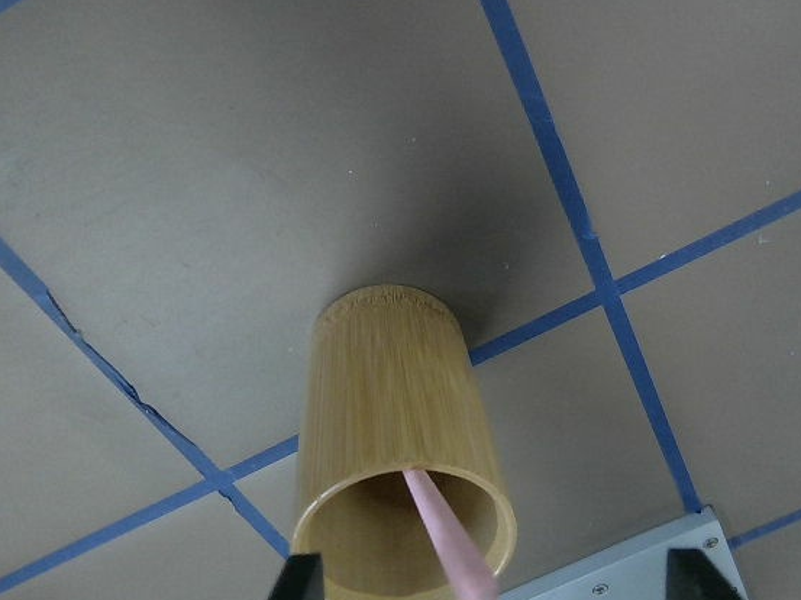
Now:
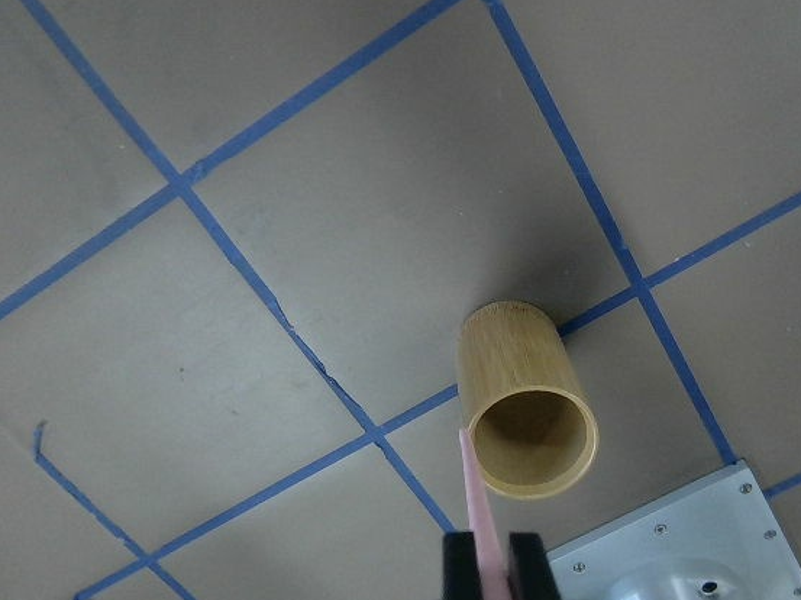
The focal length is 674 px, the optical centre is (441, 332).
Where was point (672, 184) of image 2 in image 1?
[671, 145]
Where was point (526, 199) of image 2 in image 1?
[451, 153]
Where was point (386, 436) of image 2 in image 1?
[235, 483]
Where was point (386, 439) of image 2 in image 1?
[235, 487]
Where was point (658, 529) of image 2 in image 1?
[597, 589]
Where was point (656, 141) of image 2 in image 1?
[656, 76]
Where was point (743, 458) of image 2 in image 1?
[710, 505]
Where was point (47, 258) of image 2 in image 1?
out of view
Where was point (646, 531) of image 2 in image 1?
[583, 591]
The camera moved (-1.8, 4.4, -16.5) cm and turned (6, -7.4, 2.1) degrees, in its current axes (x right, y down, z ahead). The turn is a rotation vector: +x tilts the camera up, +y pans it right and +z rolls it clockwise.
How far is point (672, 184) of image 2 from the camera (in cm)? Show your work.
In image 1: (671, 145)
Lens distortion: small
Without the rotation = (671, 145) rotated by (-6, 7.4, -2.1) degrees = (760, 201)
Shift in x = 760 - 672 = 88 px
Pixels from centre = 760 - 441 = 319 px
Depth = (focal length × move right - pixels from centre × move ahead) / shift = (674 × (-1.8) - 319 × (-16.5)) / 88 = (-1213.2 - (-5263.5)) / 88 = 4050.3 / 88 = 46.0 cm
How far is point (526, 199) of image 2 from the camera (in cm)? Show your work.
In image 1: (451, 153)
Lens distortion: small
Without the rotation = (451, 153) rotated by (-6, 7.4, -2.1) degrees = (532, 224)
Shift in y = 224 - 199 = 25 px
Pixels from centre = 224 - 332 = -108 px
Depth = (focal length × move down - pixels from centre × move ahead) / shift = (674 × 4.4 - (-108) × (-16.5)) / 25 = (2965.6 - 1782) / 25 = 1183.6 / 25 = 47.3 cm
